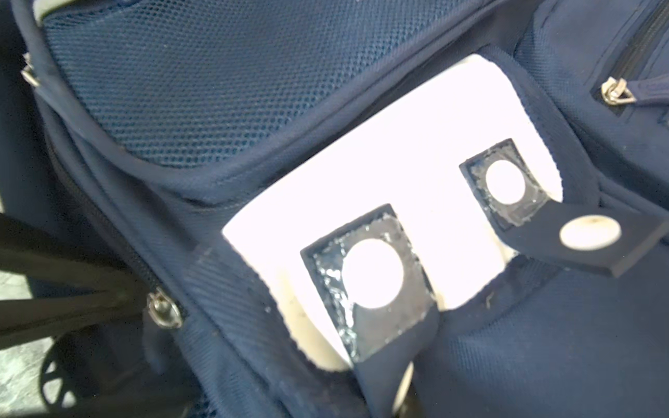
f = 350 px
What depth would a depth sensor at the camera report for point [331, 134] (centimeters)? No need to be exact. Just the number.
11
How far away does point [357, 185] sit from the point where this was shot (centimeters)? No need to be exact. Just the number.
10
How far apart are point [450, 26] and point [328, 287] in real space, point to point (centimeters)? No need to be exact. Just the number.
9
